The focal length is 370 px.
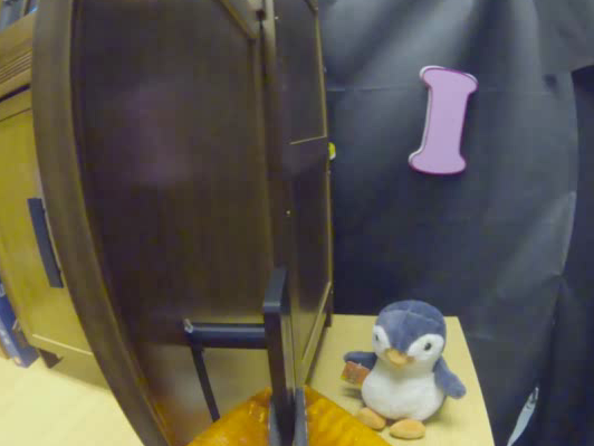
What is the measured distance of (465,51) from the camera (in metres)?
0.716

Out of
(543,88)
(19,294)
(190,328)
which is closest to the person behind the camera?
(190,328)

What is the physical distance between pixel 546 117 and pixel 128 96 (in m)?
0.956

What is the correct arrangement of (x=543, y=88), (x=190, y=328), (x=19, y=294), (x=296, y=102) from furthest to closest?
(x=543, y=88) > (x=19, y=294) > (x=296, y=102) > (x=190, y=328)

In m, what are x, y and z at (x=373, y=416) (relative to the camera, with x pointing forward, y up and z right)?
(0.438, -0.314, 0.115)

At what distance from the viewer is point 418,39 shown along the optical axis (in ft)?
2.385

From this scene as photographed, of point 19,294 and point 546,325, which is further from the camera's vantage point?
point 546,325

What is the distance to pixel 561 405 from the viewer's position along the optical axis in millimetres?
574

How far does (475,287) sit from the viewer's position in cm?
85.0

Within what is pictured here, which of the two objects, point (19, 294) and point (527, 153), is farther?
point (527, 153)

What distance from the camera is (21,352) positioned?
1.862 feet

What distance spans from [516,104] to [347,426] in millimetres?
920

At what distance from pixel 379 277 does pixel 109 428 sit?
732 mm

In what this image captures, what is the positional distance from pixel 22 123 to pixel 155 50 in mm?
444

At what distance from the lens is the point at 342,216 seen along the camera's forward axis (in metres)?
0.869

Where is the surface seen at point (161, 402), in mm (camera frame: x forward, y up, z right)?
(109, -74, -50)

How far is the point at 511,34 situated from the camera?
0.676 meters

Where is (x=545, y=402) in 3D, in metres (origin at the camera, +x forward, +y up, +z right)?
(0.656, -0.515, 0.670)

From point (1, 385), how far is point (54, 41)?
32.68 inches

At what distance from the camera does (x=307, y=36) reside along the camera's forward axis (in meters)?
0.464

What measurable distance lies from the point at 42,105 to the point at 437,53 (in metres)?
0.887

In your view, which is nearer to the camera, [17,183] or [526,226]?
[17,183]

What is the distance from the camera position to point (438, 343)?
1.296 feet
